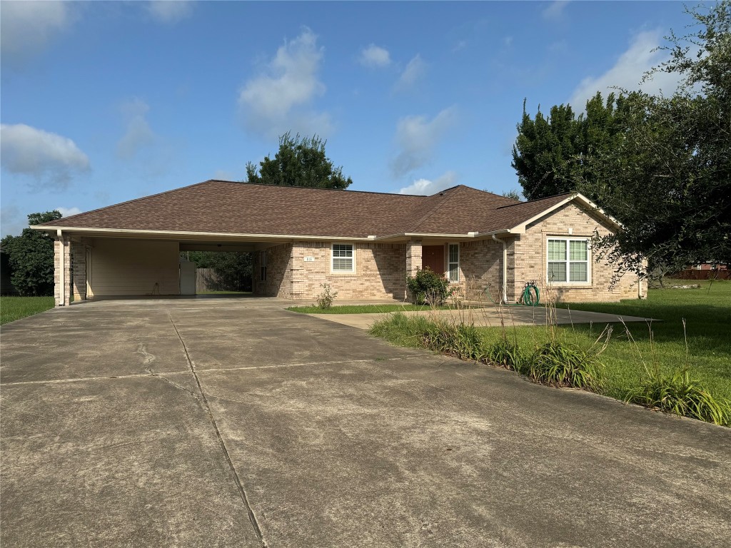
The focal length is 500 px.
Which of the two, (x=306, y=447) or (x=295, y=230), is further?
(x=295, y=230)

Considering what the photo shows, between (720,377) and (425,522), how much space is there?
5.59 metres

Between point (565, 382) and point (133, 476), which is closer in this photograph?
point (133, 476)

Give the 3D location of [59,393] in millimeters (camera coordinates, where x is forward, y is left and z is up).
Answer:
(5719, 3527, -1379)

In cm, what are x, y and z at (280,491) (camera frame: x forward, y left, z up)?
(328, 56, -144)

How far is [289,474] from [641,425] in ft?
11.2

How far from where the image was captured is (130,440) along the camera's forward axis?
4.21 metres

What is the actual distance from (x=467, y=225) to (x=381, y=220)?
5074 millimetres

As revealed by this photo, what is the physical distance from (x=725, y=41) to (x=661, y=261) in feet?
13.2

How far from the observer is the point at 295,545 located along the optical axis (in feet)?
8.71

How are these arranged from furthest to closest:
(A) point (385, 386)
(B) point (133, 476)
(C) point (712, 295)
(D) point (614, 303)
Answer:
(C) point (712, 295), (D) point (614, 303), (A) point (385, 386), (B) point (133, 476)

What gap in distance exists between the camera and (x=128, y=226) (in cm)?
1953

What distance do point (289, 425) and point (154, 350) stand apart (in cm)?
502

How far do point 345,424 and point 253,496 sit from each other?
5.07 ft

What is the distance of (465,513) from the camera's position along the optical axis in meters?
3.00

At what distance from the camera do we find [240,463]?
3.71 meters

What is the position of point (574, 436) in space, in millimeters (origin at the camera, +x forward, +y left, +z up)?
(4430, -1865, -1451)

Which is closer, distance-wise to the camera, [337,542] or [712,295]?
[337,542]

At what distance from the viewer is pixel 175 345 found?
9219mm

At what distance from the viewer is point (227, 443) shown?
13.5 ft

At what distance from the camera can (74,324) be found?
12805 millimetres

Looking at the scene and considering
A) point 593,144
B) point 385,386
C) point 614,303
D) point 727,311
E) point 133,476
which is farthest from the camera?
point 593,144

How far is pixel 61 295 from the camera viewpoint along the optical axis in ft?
61.9
